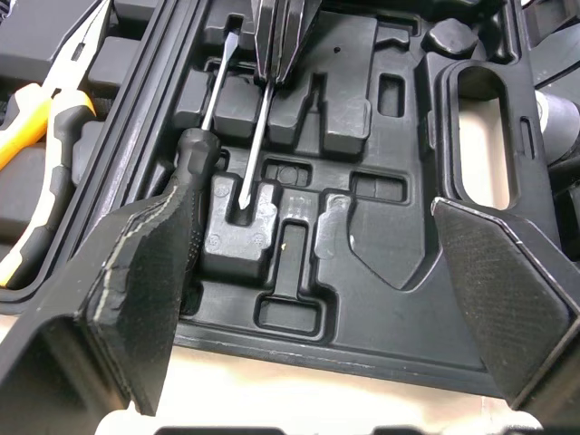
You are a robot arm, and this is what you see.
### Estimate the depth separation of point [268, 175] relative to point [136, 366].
Approximately 0.114 m.

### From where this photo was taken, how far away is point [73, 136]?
It's 0.162 m away.

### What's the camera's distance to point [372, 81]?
Maybe 0.200 m.

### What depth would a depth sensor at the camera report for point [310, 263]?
0.153 m.

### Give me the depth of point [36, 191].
0.153 m or so.

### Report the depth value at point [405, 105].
0.192 m.

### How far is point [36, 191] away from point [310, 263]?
0.123 m

